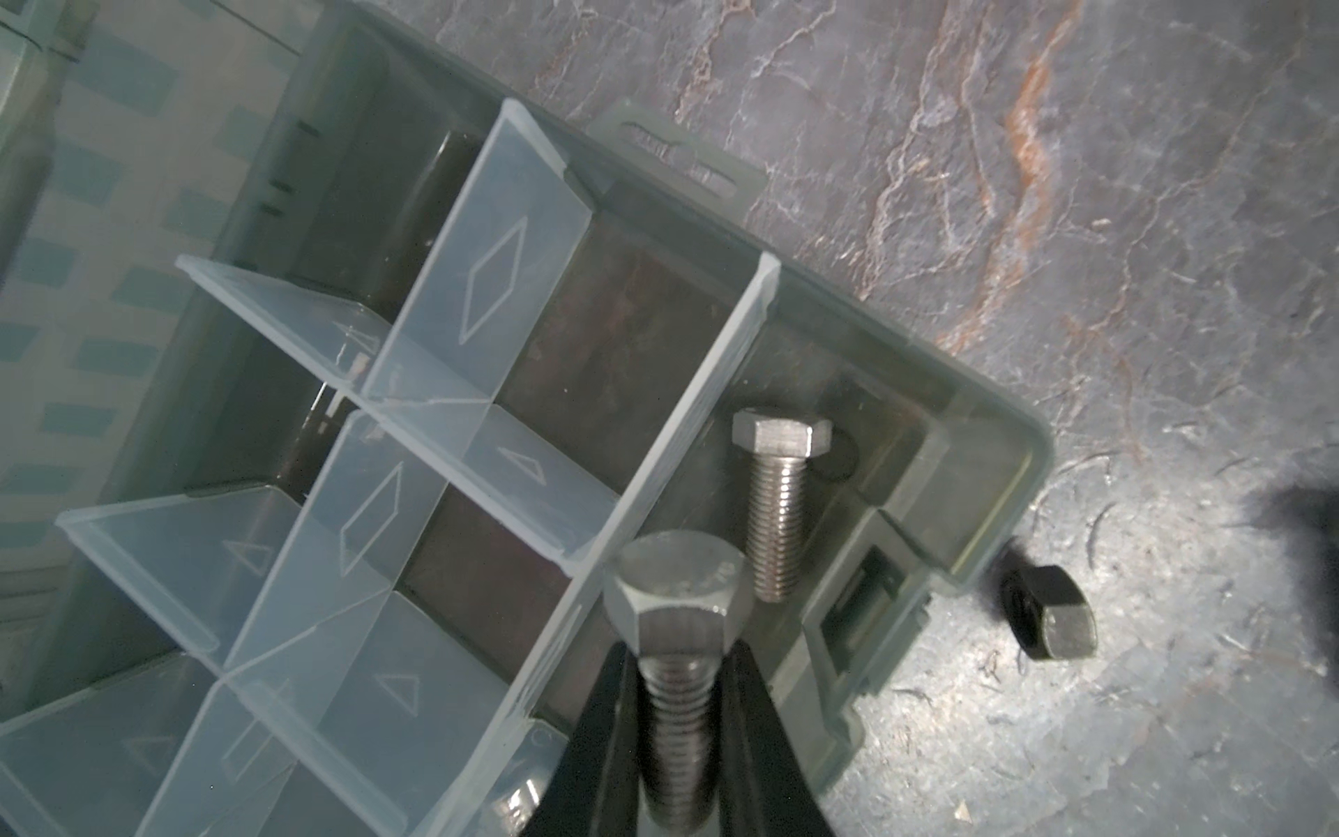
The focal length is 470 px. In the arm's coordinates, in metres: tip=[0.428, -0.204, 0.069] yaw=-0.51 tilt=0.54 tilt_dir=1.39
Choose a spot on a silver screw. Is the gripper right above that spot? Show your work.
Silver screw: pixel (783, 440)
Going straight down, the gripper lands at: (674, 675)
Error right in the image ≈ 0.023 m
Error up in the image ≈ 0.043 m
Image right, in the arm's axes = (cos(yaw), sin(yaw)) = (cos(-0.51), sin(-0.51)) = (0.873, -0.488)
Image up, in the arm's axes = (-sin(yaw), cos(yaw)) = (0.488, 0.873)
Move = error right × image right + error up × image up = 0.023 × (0.873, -0.488) + 0.043 × (0.488, 0.873) = (0.041, 0.026) m
Target = tip + move = (0.428, -0.204) + (0.041, 0.026) = (0.469, -0.178) m
Distance to move = √(0.041² + 0.026²) = 0.049 m
Lined up (within 0.02 m)? 0.049 ≥ 0.02, so no
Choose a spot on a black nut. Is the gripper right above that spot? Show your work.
Black nut: pixel (1048, 612)
Going straight down, the gripper lands at: (674, 675)
Error right in the image ≈ 0.087 m
Error up in the image ≈ 0.003 m
Image right, in the arm's axes = (cos(yaw), sin(yaw)) = (cos(-0.51), sin(-0.51)) = (0.873, -0.488)
Image up, in the arm's axes = (-sin(yaw), cos(yaw)) = (0.488, 0.873)
Move = error right × image right + error up × image up = 0.087 × (0.873, -0.488) + 0.003 × (0.488, 0.873) = (0.077, -0.040) m
Target = tip + move = (0.428, -0.204) + (0.077, -0.040) = (0.505, -0.244) m
Distance to move = √(0.077² + (-0.040)²) = 0.087 m
Lined up (within 0.02 m)? 0.087 ≥ 0.02, so no
